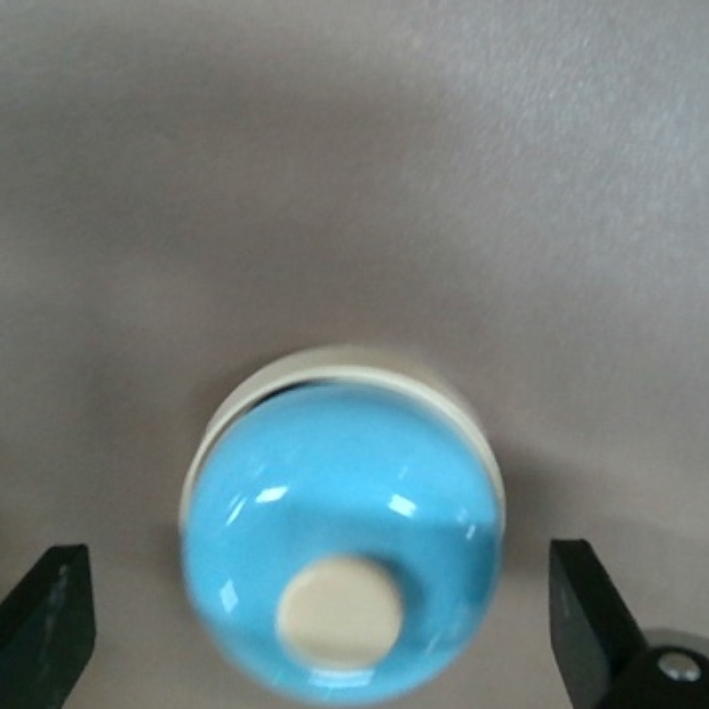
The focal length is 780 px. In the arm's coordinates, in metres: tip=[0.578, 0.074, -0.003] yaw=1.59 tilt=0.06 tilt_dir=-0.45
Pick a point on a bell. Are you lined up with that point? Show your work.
Bell: at (343, 555)
Where the gripper would land: (320, 555)
Offset right in the image ~ 0.007 m
Offset up in the image ~ 0.023 m
Image right, in the arm's axes = (cos(yaw), sin(yaw)) = (cos(1.59), sin(1.59)) = (-0.019, 1.000)
Image up, in the arm's axes = (-sin(yaw), cos(yaw)) = (-1.000, -0.019)
Move = offset right * image right + offset up * image up = 0.007 * (-0.019, 1.000) + 0.023 * (-1.000, -0.019) = (-0.023, 0.007) m
Goal = tip + move = (0.578, 0.074) + (-0.023, 0.007) = (0.555, 0.081) m
Length of the move = sqrt((-0.023)**2 + 0.007**2) = 0.024 m
Lined up (within 0.02 m)? 0.024 >= 0.02, so no
